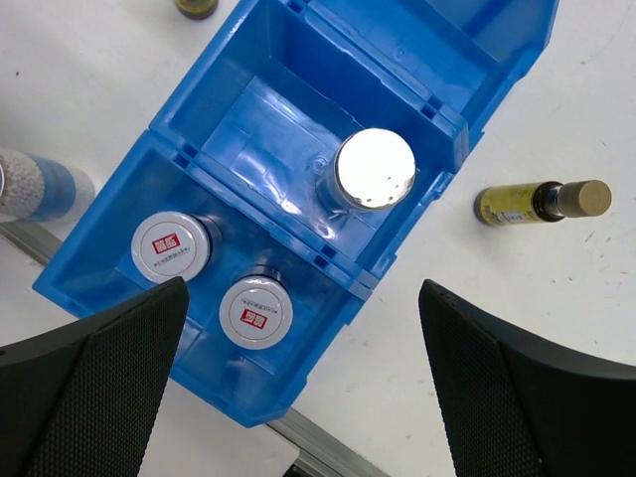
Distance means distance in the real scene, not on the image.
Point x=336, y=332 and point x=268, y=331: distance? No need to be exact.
8 cm.

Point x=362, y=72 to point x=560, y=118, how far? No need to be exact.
28 cm.

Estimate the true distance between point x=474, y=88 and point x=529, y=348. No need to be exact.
42 cm.

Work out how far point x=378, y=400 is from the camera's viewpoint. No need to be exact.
44 cm.

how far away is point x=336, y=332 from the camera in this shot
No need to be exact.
38 cm.

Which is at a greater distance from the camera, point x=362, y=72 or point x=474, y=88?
Point x=474, y=88.

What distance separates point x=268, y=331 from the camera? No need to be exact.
33 cm.

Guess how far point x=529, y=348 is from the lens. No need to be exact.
8 cm.

